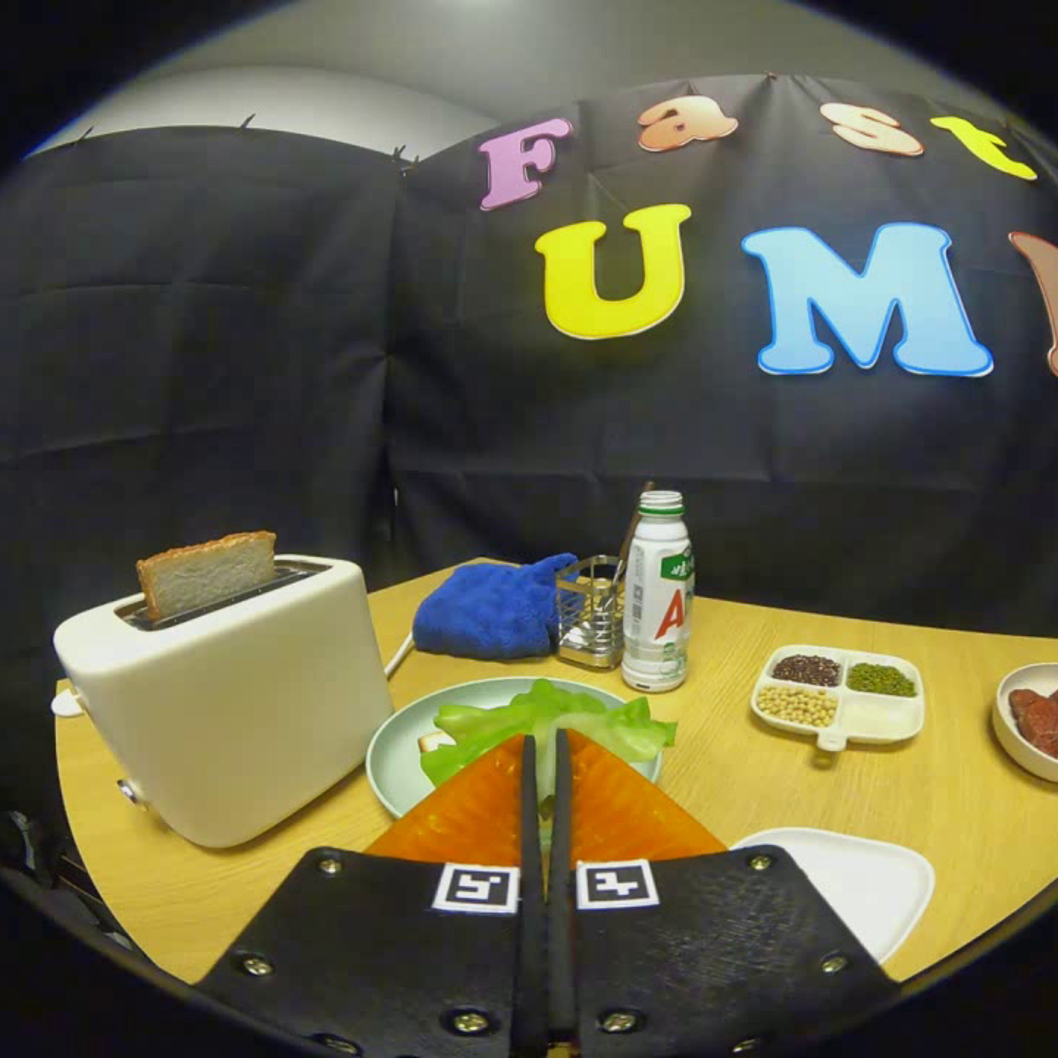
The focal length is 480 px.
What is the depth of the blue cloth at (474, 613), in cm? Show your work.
Physical size ≈ 16.1 cm
Edges: (414, 620), (554, 604)
Size in pixels = √((554 − 414)² + (620 − 604)²) = 141 px
Depth = focal length × physical size ÷ size in pixels = 480 × 16.1 ÷ 141 = 54.8 cm
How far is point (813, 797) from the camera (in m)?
0.247
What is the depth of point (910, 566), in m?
0.560
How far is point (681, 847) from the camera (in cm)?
7.9
